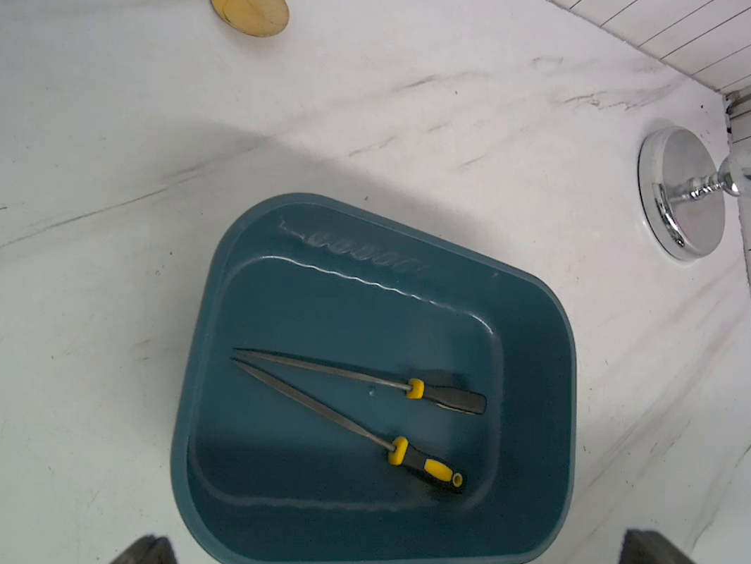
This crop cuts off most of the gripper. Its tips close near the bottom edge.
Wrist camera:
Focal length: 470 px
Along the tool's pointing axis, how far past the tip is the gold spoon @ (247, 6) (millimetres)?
The gold spoon @ (247, 6) is 282 mm ahead.
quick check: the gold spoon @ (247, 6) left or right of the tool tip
I'm going with left.
